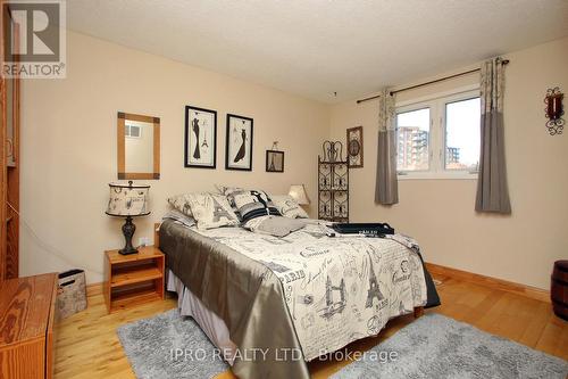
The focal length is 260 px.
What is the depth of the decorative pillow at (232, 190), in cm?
306.2
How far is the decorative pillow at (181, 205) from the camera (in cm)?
264.5
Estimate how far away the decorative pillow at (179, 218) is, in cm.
260.3
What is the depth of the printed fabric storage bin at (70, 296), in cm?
213.7
